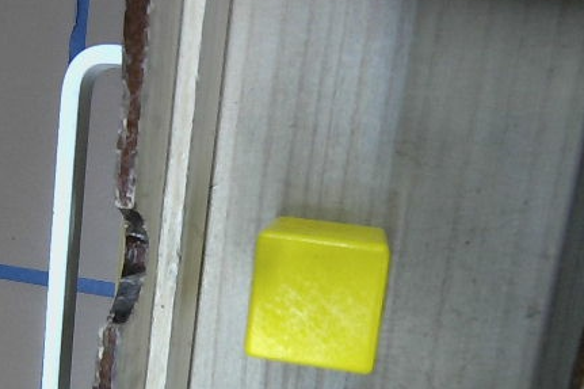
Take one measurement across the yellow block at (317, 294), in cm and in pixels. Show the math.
Physical size: about 4.7 cm
Edge pixels: (253, 286), (382, 302)
Size in the image = sqrt((382 - 253)^2 + (302 - 286)^2) = 130 px
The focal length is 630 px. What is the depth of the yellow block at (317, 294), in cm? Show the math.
Depth = focal length * physical size / size in the image = 630 * 4.7 / 130 = 22.8 cm
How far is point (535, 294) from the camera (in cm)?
26.8
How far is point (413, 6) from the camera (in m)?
0.257
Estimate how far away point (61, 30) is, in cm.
39.2
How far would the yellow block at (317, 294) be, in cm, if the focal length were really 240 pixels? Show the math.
Depth = focal length * physical size / size in the image = 240 * 4.7 / 130 = 8.7 cm
